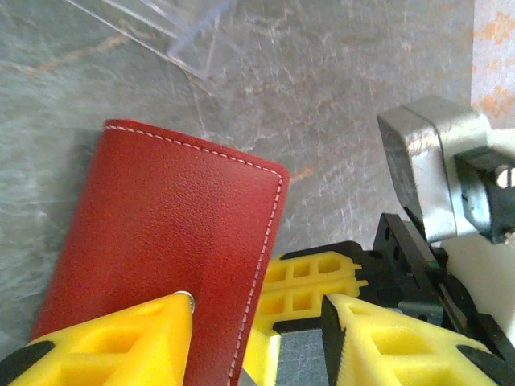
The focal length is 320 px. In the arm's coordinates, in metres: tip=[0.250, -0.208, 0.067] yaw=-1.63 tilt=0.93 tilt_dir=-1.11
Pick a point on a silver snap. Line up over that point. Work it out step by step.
Silver snap: pixel (192, 302)
Where the gripper would land: (235, 303)
Error right in the picture ≈ -0.011 m
Error up in the picture ≈ 0.001 m
Picture right, in the arm's axes = (cos(yaw), sin(yaw)) = (cos(-1.63), sin(-1.63)) = (-0.059, -0.998)
Picture up, in the arm's axes = (-sin(yaw), cos(yaw)) = (0.998, -0.059)
Move = error right × picture right + error up × picture up = -0.011 × (-0.059, -0.998) + 0.001 × (0.998, -0.059) = (0.002, 0.011) m
Target = tip + move = (0.250, -0.208) + (0.002, 0.011) = (0.252, -0.197) m
Length of the move = √(0.002² + 0.011²) = 0.011 m
Lined up before moving (within 0.02 m)? 0.011 < 0.02, so yes
